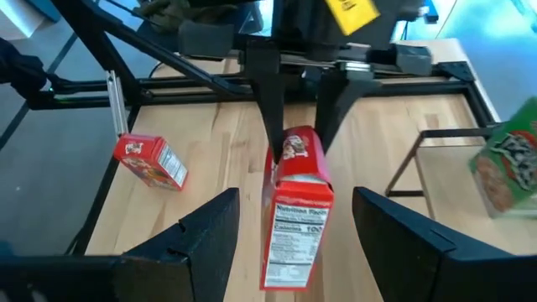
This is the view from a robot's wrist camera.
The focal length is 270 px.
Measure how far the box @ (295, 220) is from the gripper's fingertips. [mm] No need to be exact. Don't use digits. Eighty-two millimetres
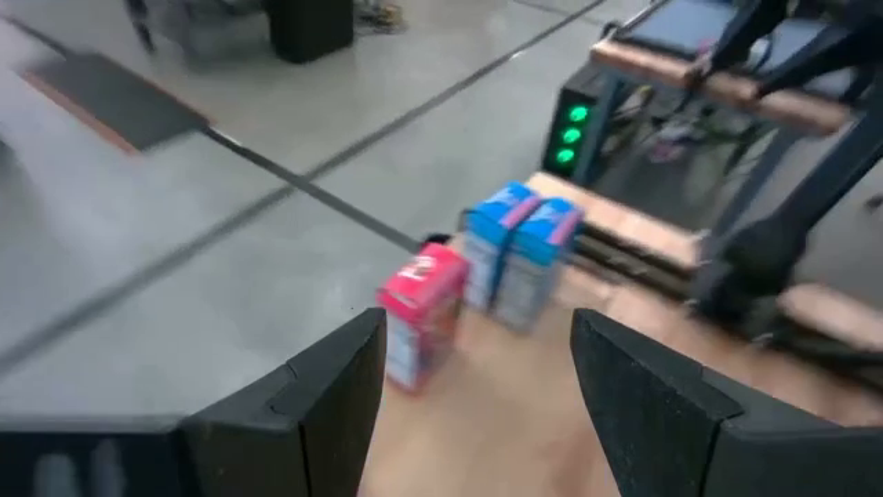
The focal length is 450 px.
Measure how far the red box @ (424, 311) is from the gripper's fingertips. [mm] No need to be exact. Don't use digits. Two hundred twenty-five millimetres
